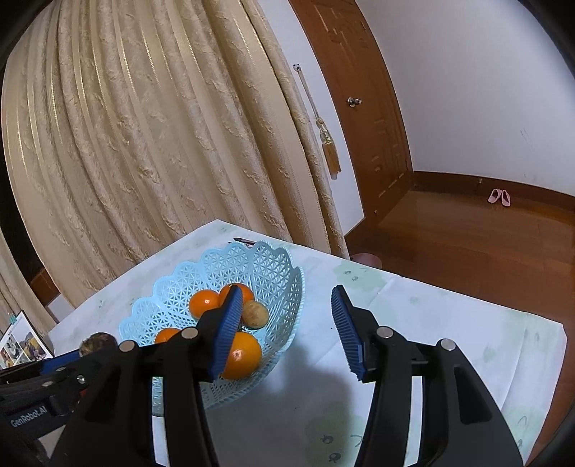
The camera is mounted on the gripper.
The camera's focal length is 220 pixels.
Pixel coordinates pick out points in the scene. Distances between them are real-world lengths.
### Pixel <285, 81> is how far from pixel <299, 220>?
595mm

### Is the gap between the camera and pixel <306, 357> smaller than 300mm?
yes

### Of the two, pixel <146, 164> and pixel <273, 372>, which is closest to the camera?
pixel <273, 372>

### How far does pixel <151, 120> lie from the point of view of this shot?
595mm

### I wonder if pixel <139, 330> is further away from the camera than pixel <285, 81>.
no

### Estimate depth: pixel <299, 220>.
935mm

